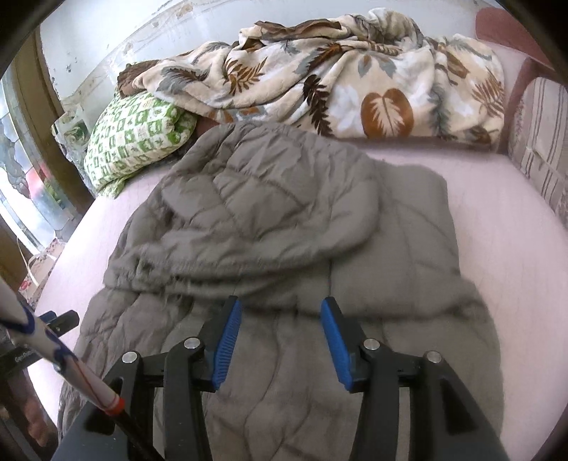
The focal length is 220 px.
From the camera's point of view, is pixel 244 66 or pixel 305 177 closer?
pixel 305 177

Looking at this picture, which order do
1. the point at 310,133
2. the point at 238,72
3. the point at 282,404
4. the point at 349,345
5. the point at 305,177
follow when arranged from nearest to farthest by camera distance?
the point at 349,345, the point at 282,404, the point at 305,177, the point at 310,133, the point at 238,72

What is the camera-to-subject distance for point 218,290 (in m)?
0.17

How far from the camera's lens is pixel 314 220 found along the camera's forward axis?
0.596 feet

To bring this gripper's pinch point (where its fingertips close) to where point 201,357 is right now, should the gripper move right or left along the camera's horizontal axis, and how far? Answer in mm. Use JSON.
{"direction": "left", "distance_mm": 30}

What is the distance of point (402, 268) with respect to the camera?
0.515ft

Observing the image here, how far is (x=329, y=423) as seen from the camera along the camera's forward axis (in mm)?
111

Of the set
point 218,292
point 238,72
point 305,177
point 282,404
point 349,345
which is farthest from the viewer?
point 238,72

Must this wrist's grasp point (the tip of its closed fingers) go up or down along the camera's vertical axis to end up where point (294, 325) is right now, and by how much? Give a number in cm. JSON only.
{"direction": "down", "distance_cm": 3.2}

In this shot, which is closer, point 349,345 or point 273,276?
point 349,345

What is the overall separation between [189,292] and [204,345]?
114 millimetres

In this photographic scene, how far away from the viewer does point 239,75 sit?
38.6cm

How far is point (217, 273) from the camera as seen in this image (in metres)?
0.16

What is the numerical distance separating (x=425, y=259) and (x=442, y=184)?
0.12 m

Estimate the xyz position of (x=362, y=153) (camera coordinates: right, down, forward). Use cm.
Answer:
(9.0, -10.2, 21.3)

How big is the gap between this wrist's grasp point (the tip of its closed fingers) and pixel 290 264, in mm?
37

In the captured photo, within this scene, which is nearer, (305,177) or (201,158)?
(305,177)

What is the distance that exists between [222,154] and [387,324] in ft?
0.87

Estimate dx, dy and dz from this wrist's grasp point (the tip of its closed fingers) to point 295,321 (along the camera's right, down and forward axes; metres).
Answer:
(0.012, 0.029, 0.051)

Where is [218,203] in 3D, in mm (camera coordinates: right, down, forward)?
(-55, -38, 185)

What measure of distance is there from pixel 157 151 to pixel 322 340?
20.95 inches

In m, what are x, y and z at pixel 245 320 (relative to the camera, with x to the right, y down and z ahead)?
(-0.032, 0.069, 0.191)

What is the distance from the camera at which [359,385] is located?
2.41 inches

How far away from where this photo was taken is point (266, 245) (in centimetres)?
16.4

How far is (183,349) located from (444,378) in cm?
9.6

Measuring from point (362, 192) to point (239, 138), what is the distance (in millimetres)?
178

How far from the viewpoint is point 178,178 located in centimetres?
22.5
